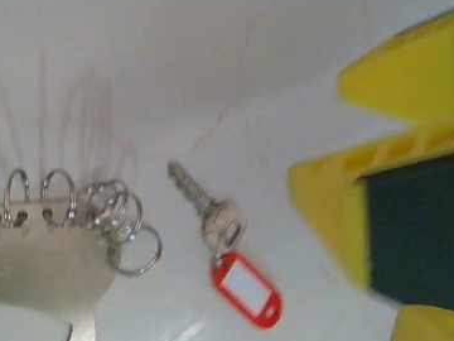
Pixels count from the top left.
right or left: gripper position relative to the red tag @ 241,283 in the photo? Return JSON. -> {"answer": "left"}
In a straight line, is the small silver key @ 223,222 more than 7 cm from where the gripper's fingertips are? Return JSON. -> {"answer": true}
